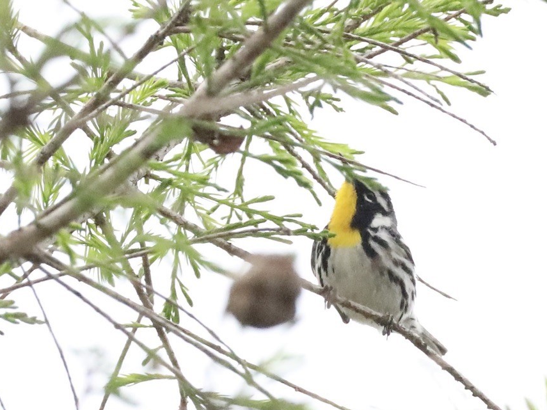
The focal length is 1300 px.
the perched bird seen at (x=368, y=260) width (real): 0.05 meters
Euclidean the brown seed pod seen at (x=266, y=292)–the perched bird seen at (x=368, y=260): 0.26 meters
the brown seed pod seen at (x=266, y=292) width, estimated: 0.03 meters
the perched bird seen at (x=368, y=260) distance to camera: 0.67 meters
